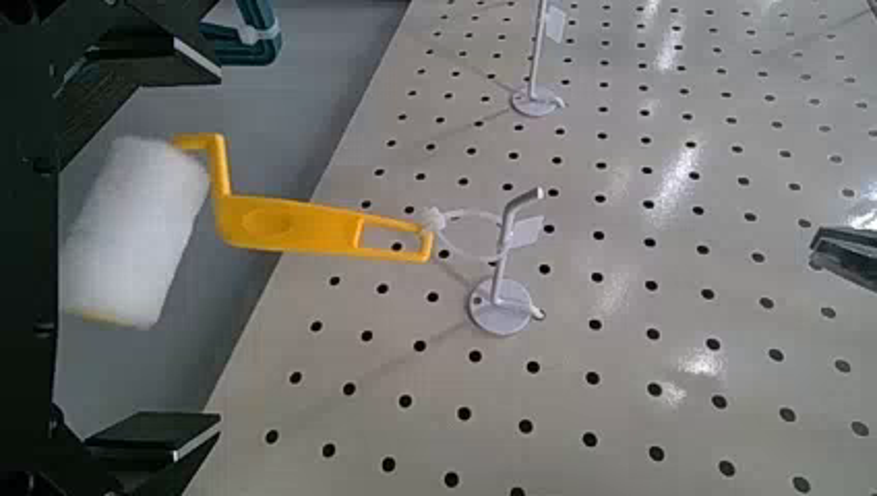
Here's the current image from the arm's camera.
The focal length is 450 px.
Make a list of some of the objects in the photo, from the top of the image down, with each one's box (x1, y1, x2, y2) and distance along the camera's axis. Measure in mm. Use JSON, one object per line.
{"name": "white pegboard", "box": [190, 0, 877, 496], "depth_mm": 223}
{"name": "teal plastic object", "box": [201, 0, 281, 66], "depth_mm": 231}
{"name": "white metal hook", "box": [511, 0, 567, 118], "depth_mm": 331}
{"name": "white zip tie", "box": [238, 19, 281, 45], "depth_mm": 218}
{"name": "white metal hook", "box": [490, 188, 544, 320], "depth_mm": 159}

